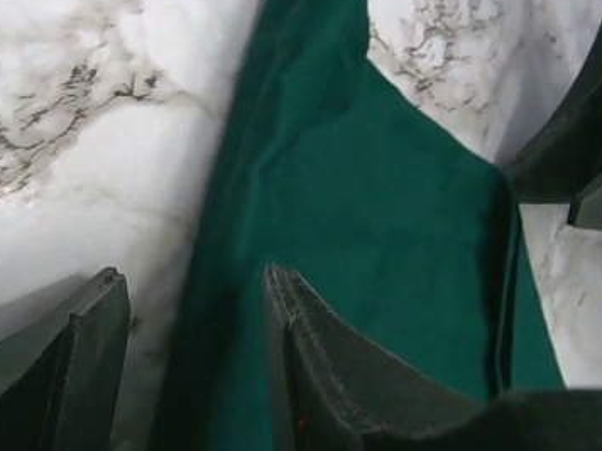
Euclidean distance to the green cloth at (340, 186) from fingertips:
80 mm
